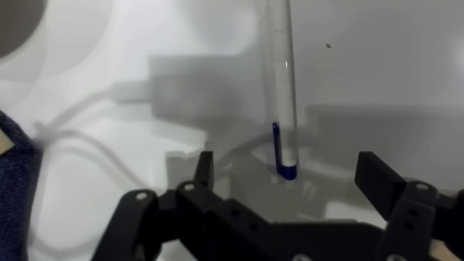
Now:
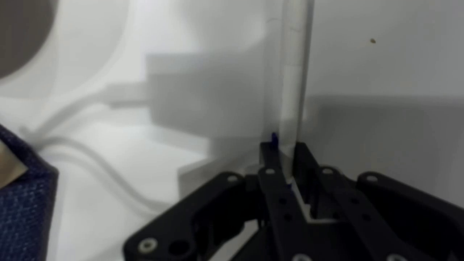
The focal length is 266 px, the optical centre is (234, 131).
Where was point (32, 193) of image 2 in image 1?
[18, 167]
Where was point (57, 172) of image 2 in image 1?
[42, 149]
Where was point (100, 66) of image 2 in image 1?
[85, 54]
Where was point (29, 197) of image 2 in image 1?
[15, 171]
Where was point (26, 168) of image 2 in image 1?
[13, 144]
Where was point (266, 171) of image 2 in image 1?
on the gripper
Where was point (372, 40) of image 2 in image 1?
[328, 45]
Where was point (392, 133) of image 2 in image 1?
[345, 127]
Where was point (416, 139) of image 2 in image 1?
[366, 134]
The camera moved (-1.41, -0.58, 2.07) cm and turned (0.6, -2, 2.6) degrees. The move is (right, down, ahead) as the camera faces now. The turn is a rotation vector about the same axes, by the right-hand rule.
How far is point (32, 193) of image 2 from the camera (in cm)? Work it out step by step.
Same point in image 1: (18, 167)
Lens distortion: small
Without the rotation = (18, 167) rotated by (-0.6, 2, -2.6) degrees = (34, 178)
Parallax in y = 178 - 193 = -15 px
Pixels from centre = 178 - 131 = 47 px
Depth = (focal length * move down - pixels from centre * move ahead) / parallax = (266 * (-0.58) - 47 * 2.07) / (-15) = (-154.28 - 97.29) / (-15) = -251.57 / (-15) = 16.8 cm
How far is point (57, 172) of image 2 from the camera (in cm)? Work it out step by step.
Same point in image 1: (42, 149)
Lens distortion: small
Without the rotation = (42, 149) rotated by (-0.6, 2, -2.6) degrees = (57, 160)
Parallax in y = 160 - 172 = -12 px
Pixels from centre = 160 - 131 = 29 px
Depth = (focal length * move down - pixels from centre * move ahead) / parallax = (266 * (-0.58) - 29 * 2.07) / (-12) = (-154.28 - 60.03) / (-12) = -214.31 / (-12) = 17.9 cm
